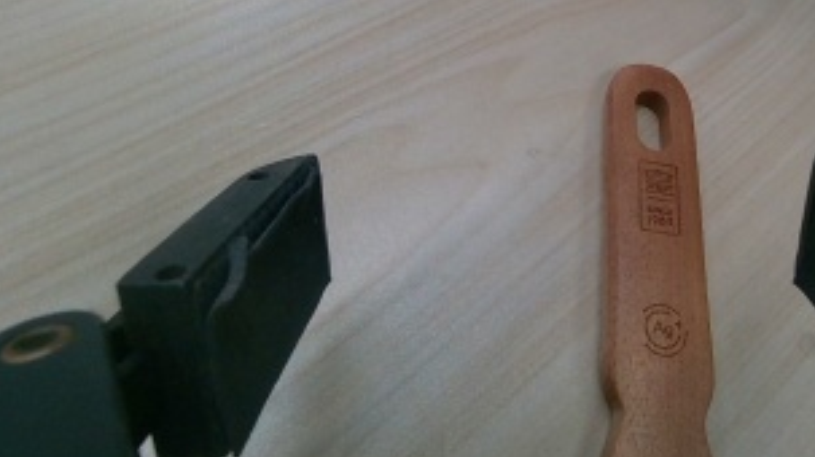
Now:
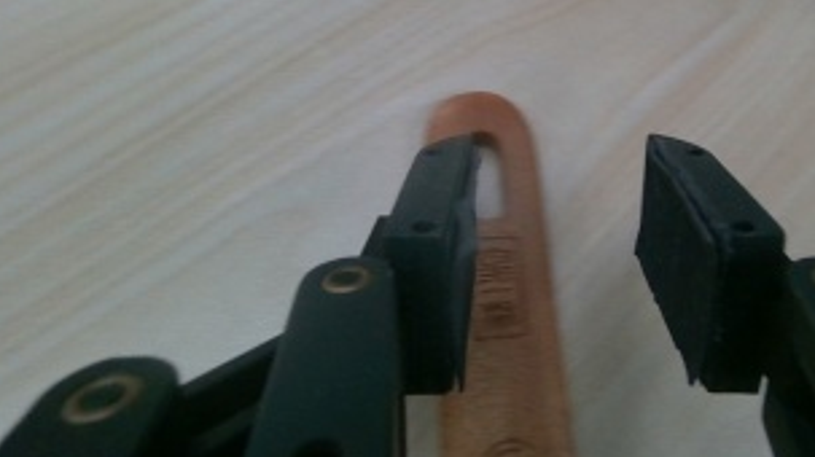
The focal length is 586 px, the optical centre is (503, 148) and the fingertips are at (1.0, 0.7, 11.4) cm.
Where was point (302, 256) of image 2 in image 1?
[404, 160]
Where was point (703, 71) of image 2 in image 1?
[720, 54]
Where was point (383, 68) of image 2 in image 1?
[466, 31]
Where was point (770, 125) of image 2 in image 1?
[776, 98]
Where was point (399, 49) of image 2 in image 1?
[478, 19]
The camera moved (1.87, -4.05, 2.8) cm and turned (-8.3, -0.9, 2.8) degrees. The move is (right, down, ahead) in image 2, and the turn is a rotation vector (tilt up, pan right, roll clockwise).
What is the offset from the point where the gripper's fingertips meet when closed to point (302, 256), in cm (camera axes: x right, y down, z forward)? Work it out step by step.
Same point in image 1: (404, 160)
Lens distortion: small
Without the rotation = (404, 160) rotated by (8.3, 0.9, -2.8) degrees = (411, 79)
Disparity in y = 79 - 256 = -177 px
Pixels from centre = 79 - 148 = -69 px
Depth = (focal length · move down - pixels from centre · move ahead) / disparity = (586 · (-4.05) - (-69) · 2.8) / (-177) = (-2373.3 - (-193.2)) / (-177) = -2180.1 / (-177) = 12.3 cm
Right of the camera = (x - centre x) · depth / focal length = (302 - 503) · 12.3 / 586 = -4.2 cm
Down from the camera = (y - centre y) · depth / focal length = (256 - 148) · 12.3 / 586 = 2.3 cm
From the fingertips = (right, down, depth) - fingertips = (-4.2, 2.3, 12.3) - (1.0, 0.7, 11.4) = (-5.2, 1.6, 0.9) cm
Between the fingers? no
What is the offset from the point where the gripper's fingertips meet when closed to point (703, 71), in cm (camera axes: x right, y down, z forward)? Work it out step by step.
Same point in image 1: (720, 54)
Lens distortion: small
Without the rotation = (720, 54) rotated by (8.3, 0.9, -2.8) degrees = (731, -48)
Disparity in y = -48 - 71 = -119 px
Pixels from centre = -48 - 148 = -196 px
Depth = (focal length · move down - pixels from centre · move ahead) / disparity = (586 · (-4.05) - (-196) · 2.8) / (-119) = (-2373.3 - (-548.8)) / (-119) = -1824.5 / (-119) = 15.3 cm
Right of the camera = (x - centre x) · depth / focal length = (703 - 503) · 15.3 / 586 = 5.2 cm
Down from the camera = (y - centre y) · depth / focal length = (71 - 148) · 15.3 / 586 = -2.0 cm
From the fingertips = (right, down, depth) - fingertips = (5.2, -2.0, 15.3) - (1.0, 0.7, 11.4) = (4.2, -2.7, 3.9) cm
Between the fingers? no
